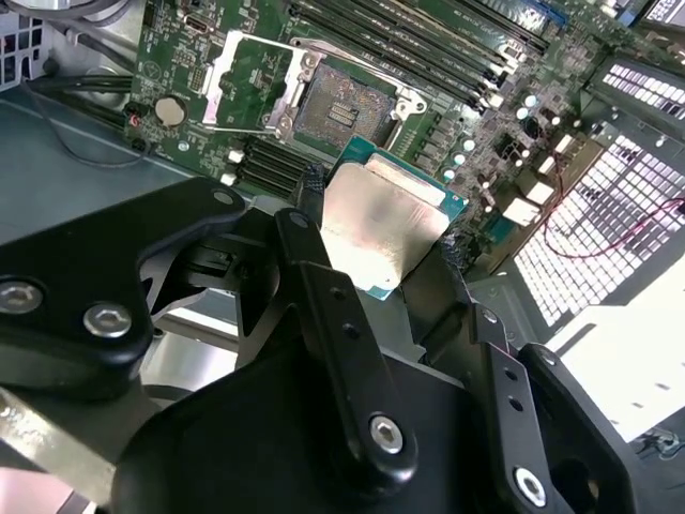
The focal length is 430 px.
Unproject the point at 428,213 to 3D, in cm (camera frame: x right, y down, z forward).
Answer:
(3.0, -1.4, 14.5)

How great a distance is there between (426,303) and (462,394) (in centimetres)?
5.3

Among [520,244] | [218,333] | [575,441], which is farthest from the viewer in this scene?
[520,244]

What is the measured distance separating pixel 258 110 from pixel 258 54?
1.49 inches

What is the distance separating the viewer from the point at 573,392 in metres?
0.102

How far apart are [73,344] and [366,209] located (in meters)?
0.102

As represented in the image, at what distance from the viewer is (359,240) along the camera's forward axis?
0.488 feet

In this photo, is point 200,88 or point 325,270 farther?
point 200,88

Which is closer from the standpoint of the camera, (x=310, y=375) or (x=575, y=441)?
(x=310, y=375)

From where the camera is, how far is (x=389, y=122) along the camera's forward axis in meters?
0.306

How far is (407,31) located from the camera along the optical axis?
27.0cm

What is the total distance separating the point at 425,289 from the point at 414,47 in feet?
0.655

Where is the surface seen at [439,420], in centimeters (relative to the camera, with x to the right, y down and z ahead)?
(1.8, 3.0, 7.8)

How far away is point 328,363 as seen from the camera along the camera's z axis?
2.73 inches

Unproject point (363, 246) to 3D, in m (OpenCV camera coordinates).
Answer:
(0.008, -0.003, 0.150)

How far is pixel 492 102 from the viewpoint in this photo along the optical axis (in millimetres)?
279

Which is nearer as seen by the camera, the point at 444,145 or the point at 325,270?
the point at 325,270

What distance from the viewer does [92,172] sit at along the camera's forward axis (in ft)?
0.922

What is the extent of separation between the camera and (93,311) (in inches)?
2.46

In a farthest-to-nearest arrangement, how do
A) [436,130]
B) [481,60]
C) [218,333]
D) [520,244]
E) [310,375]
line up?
[520,244] → [436,130] → [481,60] → [218,333] → [310,375]

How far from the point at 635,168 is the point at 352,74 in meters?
0.185

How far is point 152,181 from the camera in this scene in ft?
0.997

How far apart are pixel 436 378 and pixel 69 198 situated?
0.252 meters
